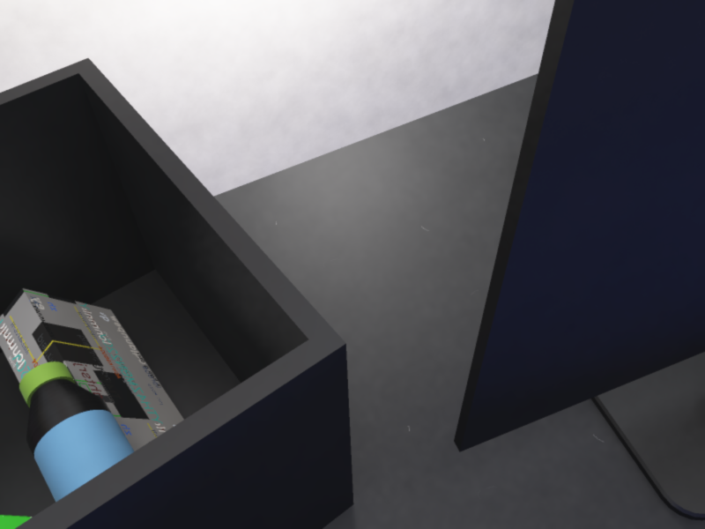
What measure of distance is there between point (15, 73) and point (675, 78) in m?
0.85

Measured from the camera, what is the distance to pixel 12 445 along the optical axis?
1.740 feet

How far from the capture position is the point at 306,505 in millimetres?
438

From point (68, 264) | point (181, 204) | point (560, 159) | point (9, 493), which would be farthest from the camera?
point (68, 264)

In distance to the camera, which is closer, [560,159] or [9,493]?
[560,159]

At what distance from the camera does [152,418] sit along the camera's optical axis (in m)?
0.49

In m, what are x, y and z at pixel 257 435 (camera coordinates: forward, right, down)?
(0.332, -0.046, 0.083)

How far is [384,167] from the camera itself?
2.376ft

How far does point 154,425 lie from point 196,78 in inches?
25.90

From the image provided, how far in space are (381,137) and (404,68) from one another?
0.49 m

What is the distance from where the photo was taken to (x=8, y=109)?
1.490ft

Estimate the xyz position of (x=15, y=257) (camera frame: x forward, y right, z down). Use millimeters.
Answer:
(531, -262, -6)

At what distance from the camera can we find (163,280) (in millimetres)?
629

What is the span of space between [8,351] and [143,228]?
143mm

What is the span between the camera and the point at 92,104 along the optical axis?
0.48m

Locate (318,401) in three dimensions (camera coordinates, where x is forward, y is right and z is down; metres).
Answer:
(0.351, -0.017, 0.070)

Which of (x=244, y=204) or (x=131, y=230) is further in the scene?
(x=244, y=204)

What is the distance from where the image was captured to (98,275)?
598 mm

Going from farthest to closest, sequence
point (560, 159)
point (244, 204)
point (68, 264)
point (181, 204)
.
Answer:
point (244, 204), point (68, 264), point (181, 204), point (560, 159)

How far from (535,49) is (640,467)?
1.01 m

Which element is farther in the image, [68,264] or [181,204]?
[68,264]

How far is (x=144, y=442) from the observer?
0.46 meters

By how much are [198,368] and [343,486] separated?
0.18 meters
